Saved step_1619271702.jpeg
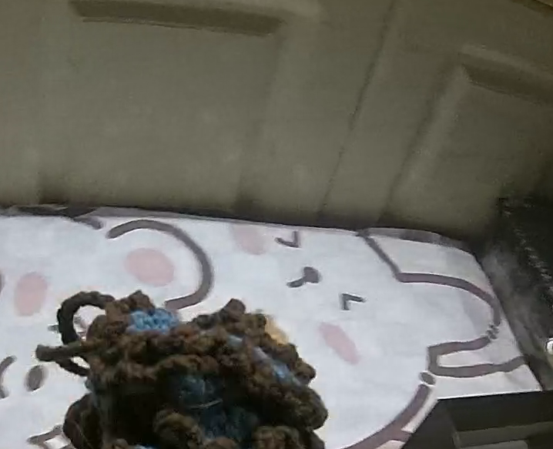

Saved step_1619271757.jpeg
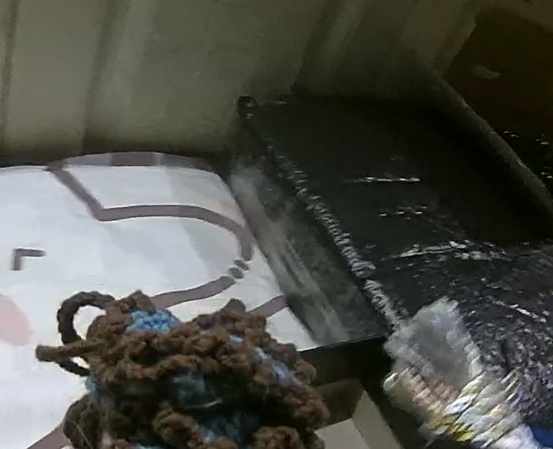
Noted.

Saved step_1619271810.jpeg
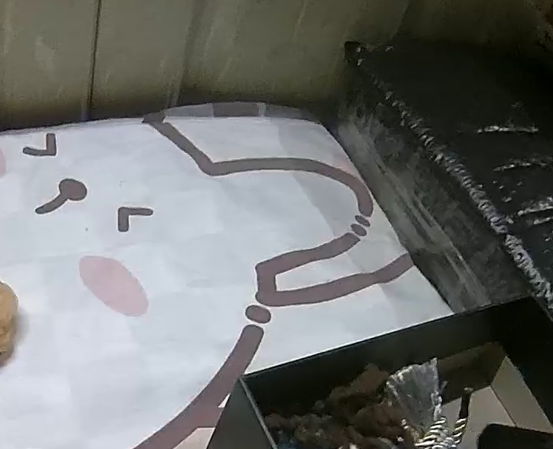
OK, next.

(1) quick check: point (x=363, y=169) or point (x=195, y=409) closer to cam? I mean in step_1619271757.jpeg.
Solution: point (x=195, y=409)
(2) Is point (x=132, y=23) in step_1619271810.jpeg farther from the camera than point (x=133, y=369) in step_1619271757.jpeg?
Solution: yep
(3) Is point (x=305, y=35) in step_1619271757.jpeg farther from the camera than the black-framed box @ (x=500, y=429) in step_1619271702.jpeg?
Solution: yep
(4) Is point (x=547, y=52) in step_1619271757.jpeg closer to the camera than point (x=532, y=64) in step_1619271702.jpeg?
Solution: nope
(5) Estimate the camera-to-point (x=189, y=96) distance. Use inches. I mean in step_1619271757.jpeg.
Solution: 19.0
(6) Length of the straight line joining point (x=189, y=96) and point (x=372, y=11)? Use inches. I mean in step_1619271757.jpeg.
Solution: 7.3
